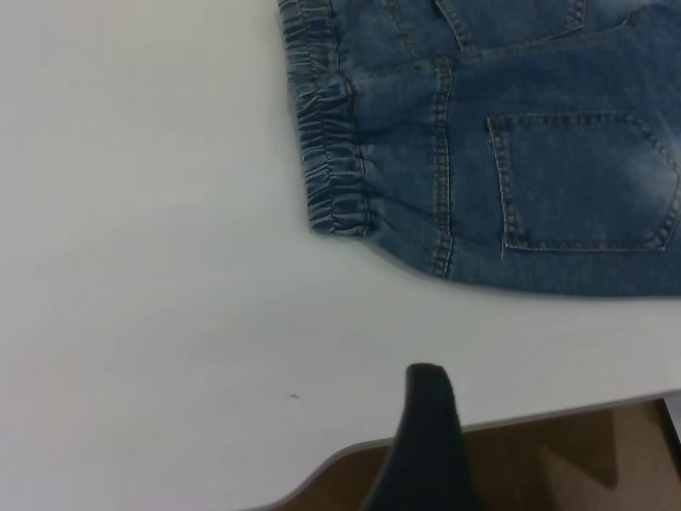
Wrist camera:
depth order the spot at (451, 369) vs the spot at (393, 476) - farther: the spot at (451, 369)
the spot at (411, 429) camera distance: 10 centimetres
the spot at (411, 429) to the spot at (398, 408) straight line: 29 centimetres
